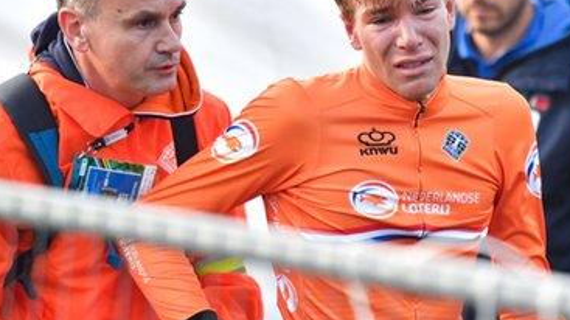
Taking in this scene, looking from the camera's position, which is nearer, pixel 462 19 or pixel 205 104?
pixel 205 104

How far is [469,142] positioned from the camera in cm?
726

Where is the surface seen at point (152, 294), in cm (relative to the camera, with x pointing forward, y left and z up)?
(682, 22, -22)

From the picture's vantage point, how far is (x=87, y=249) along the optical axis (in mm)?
6952

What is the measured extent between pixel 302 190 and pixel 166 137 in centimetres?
34

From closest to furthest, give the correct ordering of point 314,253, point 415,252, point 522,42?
1. point 314,253
2. point 415,252
3. point 522,42

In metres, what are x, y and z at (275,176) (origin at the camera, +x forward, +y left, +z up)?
(7.09, 0.02, -0.03)

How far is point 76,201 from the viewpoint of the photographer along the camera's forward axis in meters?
4.75

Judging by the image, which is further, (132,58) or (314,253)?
(132,58)

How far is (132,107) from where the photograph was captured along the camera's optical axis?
7.27 m

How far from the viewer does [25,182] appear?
6946mm

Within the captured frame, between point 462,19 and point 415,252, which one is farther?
point 462,19

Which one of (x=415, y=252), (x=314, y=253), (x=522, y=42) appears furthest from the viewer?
(x=522, y=42)

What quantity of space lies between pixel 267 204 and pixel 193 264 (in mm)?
175

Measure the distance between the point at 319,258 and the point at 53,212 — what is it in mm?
322

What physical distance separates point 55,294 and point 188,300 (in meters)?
0.30

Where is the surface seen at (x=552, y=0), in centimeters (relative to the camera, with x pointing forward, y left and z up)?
(998, -64, 38)

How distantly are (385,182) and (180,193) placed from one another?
0.36 m

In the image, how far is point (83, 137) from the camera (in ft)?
23.1

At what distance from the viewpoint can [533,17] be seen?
9.92 metres

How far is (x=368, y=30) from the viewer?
7221 mm

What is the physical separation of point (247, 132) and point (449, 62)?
290cm

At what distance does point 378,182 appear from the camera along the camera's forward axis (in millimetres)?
7084
